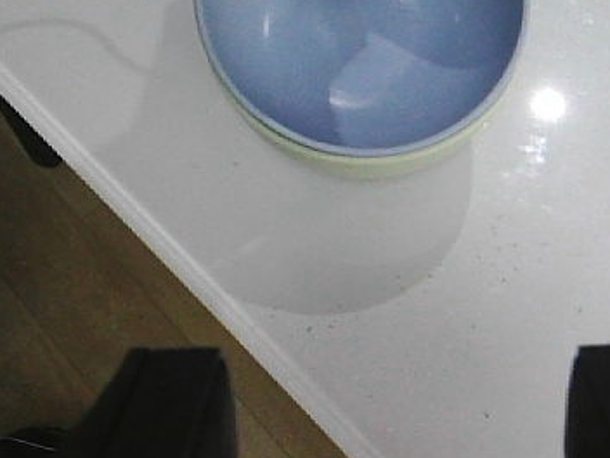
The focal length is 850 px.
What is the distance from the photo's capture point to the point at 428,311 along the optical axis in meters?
0.36

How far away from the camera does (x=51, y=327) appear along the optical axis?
1092 mm

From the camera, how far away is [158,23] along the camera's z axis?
1.400 ft

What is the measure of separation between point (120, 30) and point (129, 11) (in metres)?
0.01

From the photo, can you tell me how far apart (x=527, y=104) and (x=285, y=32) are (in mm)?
121

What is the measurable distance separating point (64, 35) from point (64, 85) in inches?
1.14

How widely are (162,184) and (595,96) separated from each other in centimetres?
20.9

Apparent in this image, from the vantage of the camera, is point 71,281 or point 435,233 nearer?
point 435,233

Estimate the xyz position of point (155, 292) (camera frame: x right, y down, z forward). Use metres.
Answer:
(-0.187, 0.078, 1.101)

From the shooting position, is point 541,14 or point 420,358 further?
point 541,14

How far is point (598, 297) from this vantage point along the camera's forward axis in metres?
0.36

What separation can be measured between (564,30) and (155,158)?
21.0 centimetres

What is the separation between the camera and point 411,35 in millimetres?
387

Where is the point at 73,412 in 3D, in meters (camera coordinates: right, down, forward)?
(-0.270, 0.213, 1.052)

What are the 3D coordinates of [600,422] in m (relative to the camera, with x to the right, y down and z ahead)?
(0.034, 0.022, 0.096)

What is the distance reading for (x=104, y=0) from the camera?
0.43m

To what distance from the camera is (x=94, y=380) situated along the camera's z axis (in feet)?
3.49

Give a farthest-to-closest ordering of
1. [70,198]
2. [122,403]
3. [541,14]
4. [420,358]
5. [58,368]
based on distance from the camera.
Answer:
[70,198]
[58,368]
[541,14]
[420,358]
[122,403]

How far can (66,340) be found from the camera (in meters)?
1.08

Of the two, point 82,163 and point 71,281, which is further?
point 71,281

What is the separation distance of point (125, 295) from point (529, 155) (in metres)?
0.79

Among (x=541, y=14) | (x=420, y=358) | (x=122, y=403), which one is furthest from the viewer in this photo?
(x=541, y=14)

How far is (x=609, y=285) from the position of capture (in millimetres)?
364
